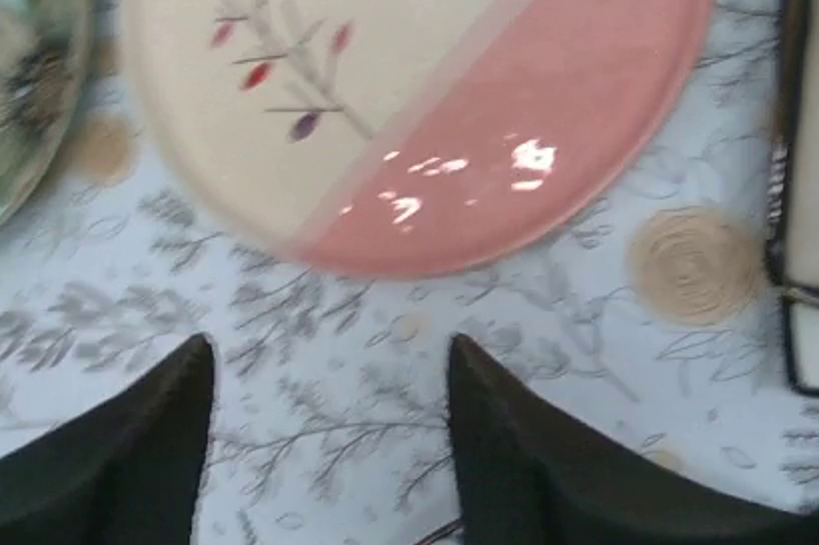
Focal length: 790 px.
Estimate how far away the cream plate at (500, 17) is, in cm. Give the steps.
Physical size ~ 20.7 cm
Opposite edges: (124, 17), (708, 17)
Size in pixels = 708 - 124 = 584 px
Distance = focal length * physical size / size in pixels = 790 * 20.7 / 584 = 28.0 cm
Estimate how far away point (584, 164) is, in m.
0.25
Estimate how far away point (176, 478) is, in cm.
11.0
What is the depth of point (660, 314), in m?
0.25
